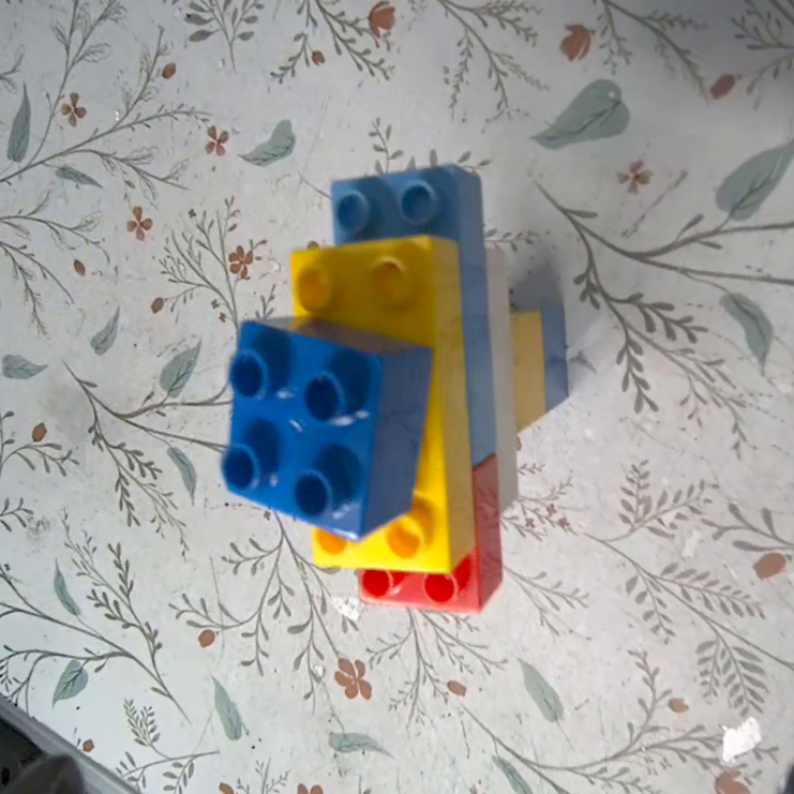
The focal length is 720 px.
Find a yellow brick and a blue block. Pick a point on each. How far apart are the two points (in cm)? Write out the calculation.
Yellow brick: at (387, 285), depth ≈ 14.3 cm
Blue block: at (330, 388), depth ≈ 12.5 cm
Difference in the image plane ≈ 2.1 cm
Depth difference = 14.3 − 12.5 = 1.8 cm
Distance = √(difference in the image plane² + depth difference²) = √(2.1² + 1.8²) = 2.8 cm
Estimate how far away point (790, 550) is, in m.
0.247
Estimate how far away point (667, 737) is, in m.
0.268
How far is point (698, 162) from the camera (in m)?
0.245
